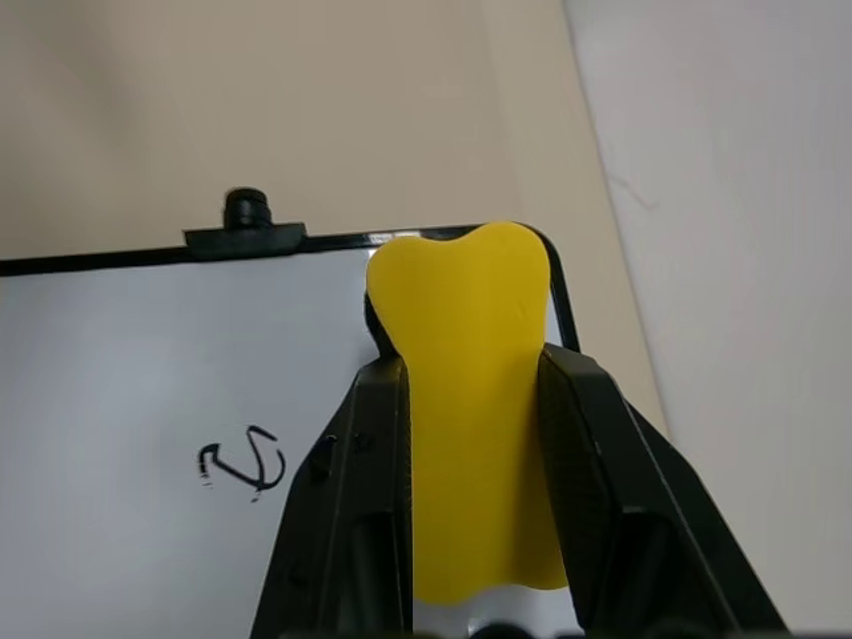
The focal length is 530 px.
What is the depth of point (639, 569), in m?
0.064
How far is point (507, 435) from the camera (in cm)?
9.3
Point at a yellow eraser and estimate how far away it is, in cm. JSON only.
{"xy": [469, 401], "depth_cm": 9.4}
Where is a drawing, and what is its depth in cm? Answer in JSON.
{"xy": [242, 463], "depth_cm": 12.8}
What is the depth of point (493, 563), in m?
0.089
